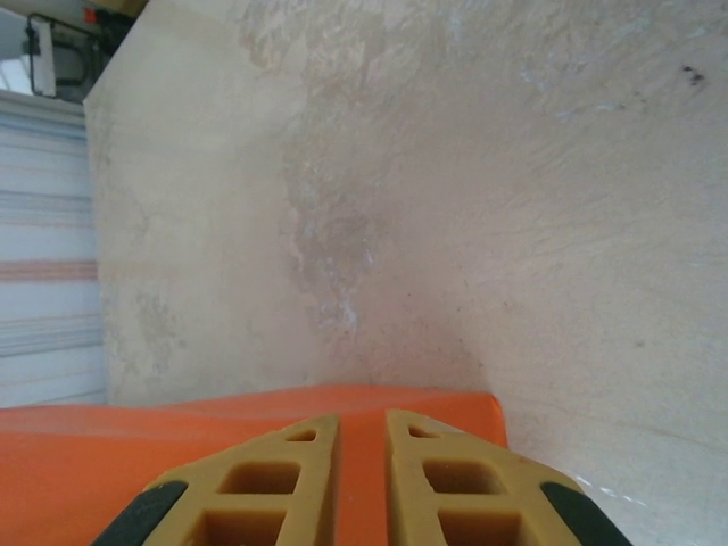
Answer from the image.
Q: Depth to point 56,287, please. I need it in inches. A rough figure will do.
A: 27 inches.
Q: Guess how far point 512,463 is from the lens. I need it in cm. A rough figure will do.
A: 7 centimeters.
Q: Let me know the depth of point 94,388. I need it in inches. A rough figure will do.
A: 27 inches.
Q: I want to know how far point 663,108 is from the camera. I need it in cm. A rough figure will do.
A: 18 centimeters.
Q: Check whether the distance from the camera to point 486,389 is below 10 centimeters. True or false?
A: False.
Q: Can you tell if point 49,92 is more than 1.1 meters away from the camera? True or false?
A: True.
